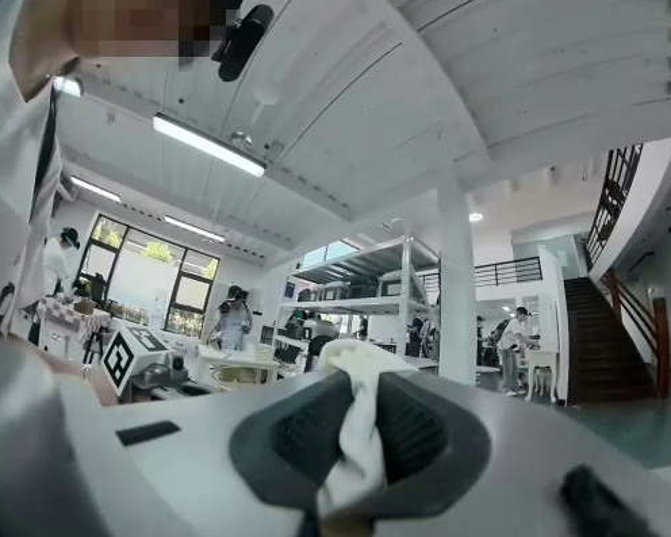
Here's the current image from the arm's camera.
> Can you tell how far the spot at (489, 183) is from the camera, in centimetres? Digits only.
152
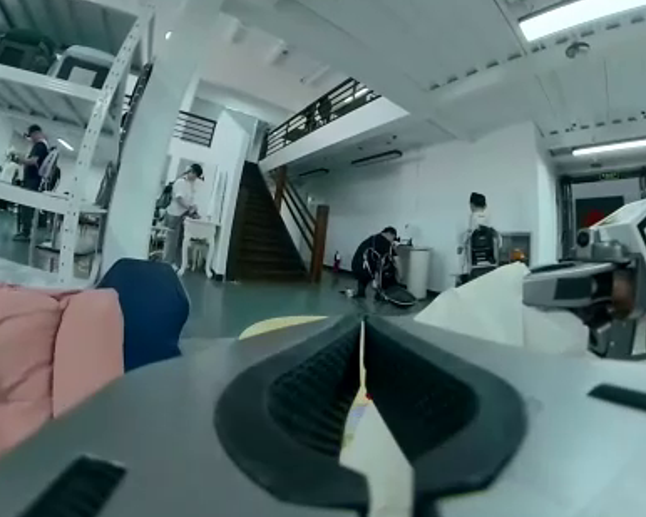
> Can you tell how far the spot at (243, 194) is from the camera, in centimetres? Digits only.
345
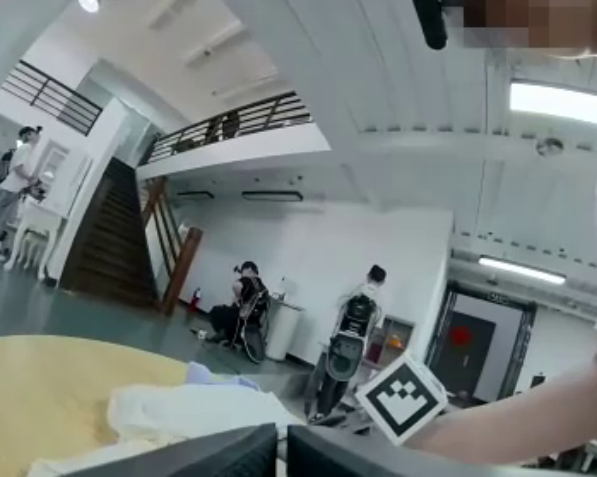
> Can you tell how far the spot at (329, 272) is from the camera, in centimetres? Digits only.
356
